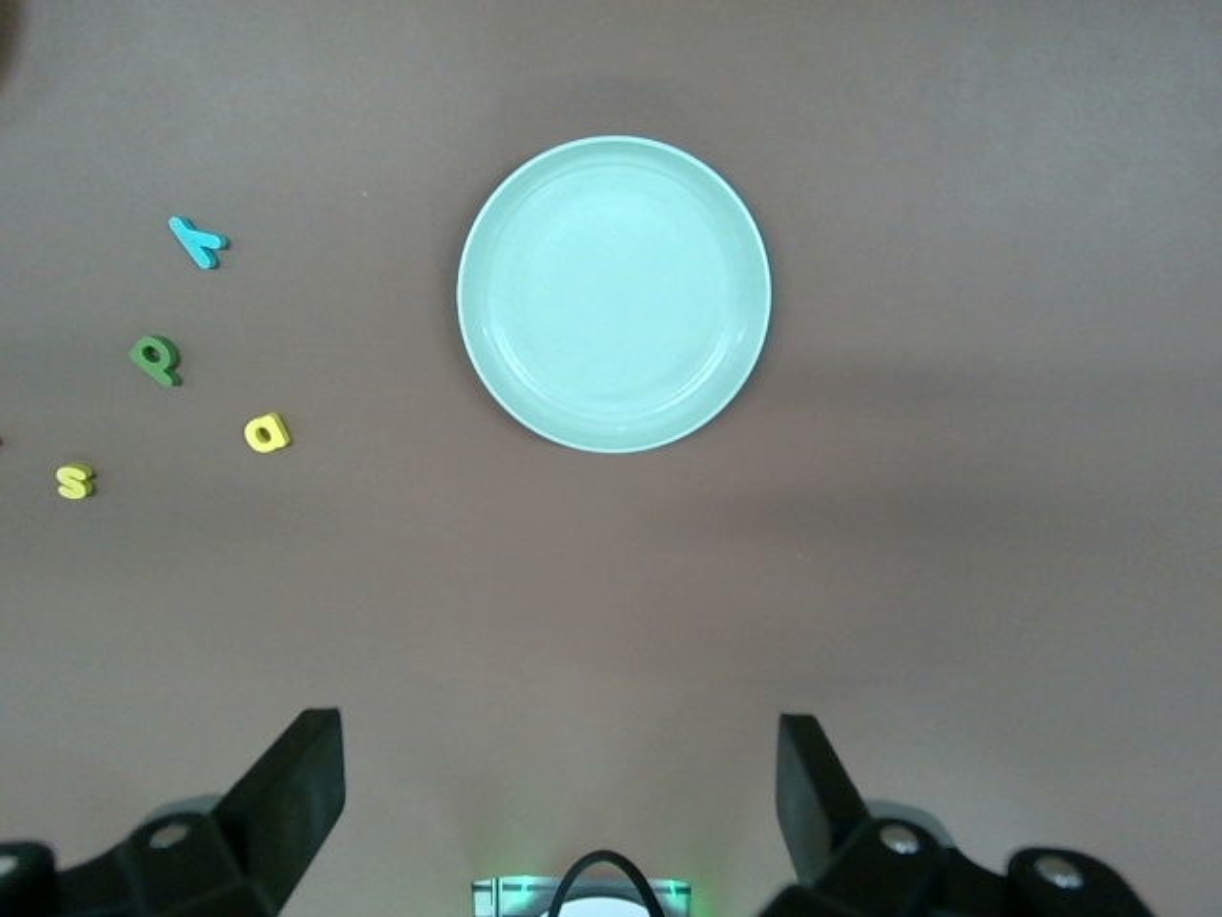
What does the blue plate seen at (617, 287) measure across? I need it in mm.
197 mm
